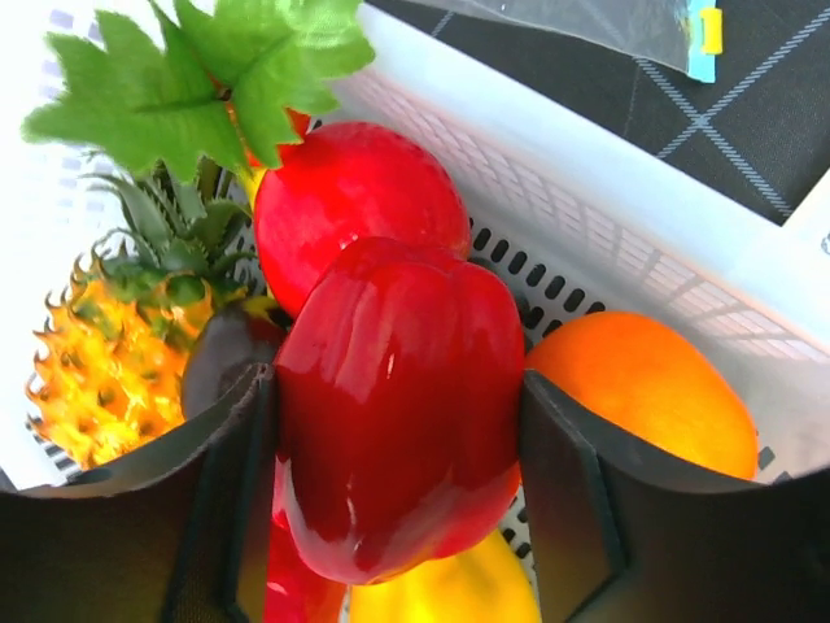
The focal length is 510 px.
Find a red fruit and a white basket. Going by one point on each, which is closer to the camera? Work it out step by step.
Red fruit: at (358, 181), depth ≈ 16.4 cm
White basket: at (589, 226), depth ≈ 13.6 cm
Comparison: 13.6 < 16.4
Answer: white basket
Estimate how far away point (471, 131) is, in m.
0.126
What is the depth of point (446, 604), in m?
0.190
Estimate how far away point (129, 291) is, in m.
0.212
